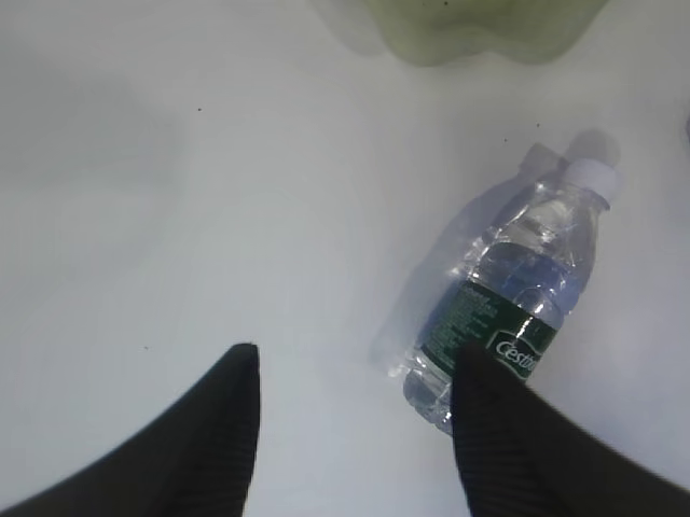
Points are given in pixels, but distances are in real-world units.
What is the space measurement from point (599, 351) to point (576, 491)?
31.7 centimetres

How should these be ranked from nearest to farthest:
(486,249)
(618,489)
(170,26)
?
1. (618,489)
2. (486,249)
3. (170,26)

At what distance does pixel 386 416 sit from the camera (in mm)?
356

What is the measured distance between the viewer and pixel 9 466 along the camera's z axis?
36.8 cm

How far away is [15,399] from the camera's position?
36.5 cm

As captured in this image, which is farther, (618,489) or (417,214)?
(417,214)

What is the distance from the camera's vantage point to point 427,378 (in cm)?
30.8

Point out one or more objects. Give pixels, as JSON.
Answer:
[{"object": "water bottle", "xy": [518, 303]}]

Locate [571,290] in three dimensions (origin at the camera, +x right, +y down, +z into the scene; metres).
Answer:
(0.126, 0.028, 0.298)

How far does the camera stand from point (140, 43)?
34.8 cm

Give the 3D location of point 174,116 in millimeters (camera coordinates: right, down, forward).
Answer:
(-113, -82, 350)

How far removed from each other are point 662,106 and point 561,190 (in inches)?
3.49

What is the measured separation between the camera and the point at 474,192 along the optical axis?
34.6 centimetres

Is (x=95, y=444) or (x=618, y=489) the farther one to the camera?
(x=95, y=444)

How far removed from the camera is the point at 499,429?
89 mm

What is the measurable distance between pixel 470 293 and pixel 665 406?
0.534ft

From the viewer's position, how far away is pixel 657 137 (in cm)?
34.0

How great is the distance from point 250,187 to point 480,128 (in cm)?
15.5
